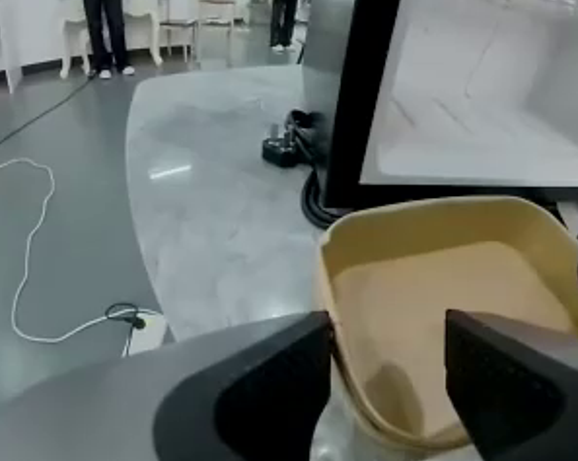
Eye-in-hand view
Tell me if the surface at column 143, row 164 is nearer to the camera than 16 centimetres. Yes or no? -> No.
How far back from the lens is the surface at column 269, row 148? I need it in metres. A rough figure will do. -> 0.27 metres.
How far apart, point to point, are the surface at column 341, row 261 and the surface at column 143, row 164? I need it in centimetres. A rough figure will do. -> Around 22 centimetres.
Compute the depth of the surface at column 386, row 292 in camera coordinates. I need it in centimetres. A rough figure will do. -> Depth: 14 centimetres.
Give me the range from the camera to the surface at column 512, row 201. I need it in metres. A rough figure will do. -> 0.13 metres or so.
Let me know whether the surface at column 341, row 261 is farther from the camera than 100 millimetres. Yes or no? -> Yes.
